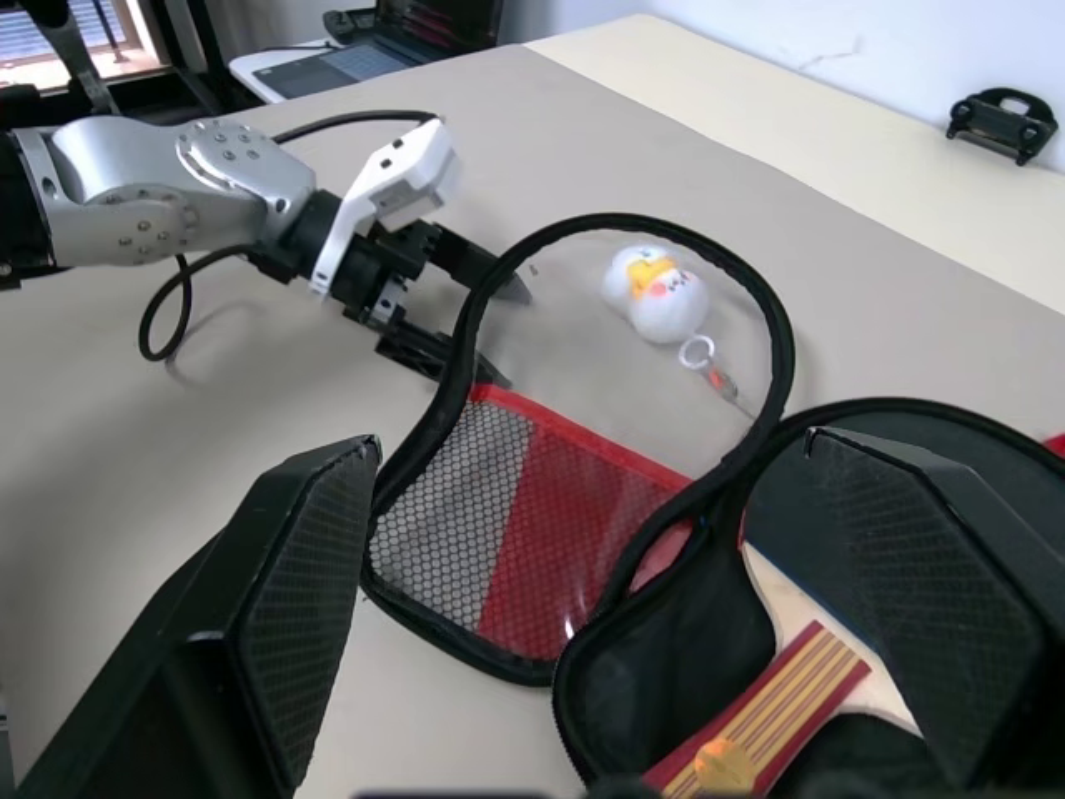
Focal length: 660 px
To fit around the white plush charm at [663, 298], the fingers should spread 4.4 cm.
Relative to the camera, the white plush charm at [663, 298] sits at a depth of 39.6 cm.
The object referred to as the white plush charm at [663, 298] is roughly 7.0 cm long.
